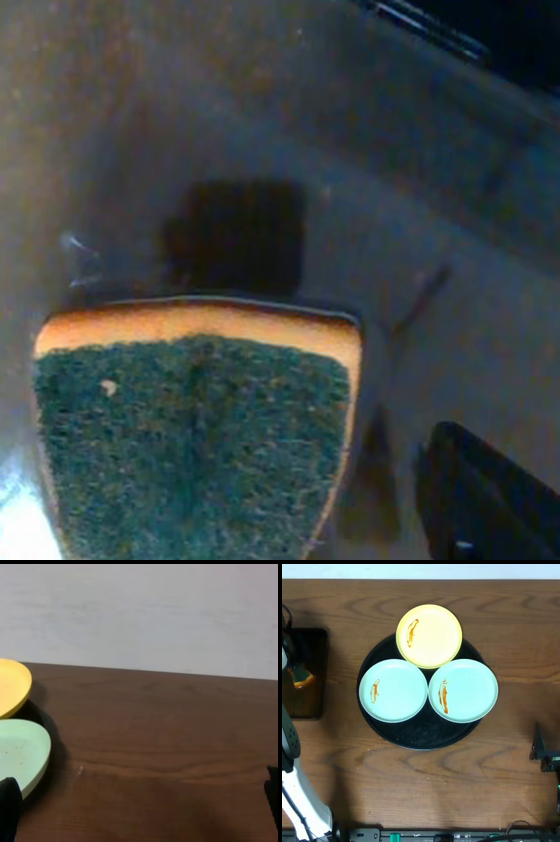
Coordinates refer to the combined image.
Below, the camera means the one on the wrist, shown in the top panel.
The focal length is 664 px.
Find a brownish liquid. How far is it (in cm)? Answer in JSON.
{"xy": [159, 121], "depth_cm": 13.1}
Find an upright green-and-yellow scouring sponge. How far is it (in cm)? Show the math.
Location: (196, 389)
Opposite edges: (39, 443), (351, 443)
Size in the image = 351 - 39 = 312 px
Real size ≈ 4.8 cm
Distance from the camera = focal length × real size / size in the image = 664 × 4.8 / 312 = 10.2 cm
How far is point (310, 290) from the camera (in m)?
0.13
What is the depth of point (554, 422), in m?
0.13
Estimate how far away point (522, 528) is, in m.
0.07
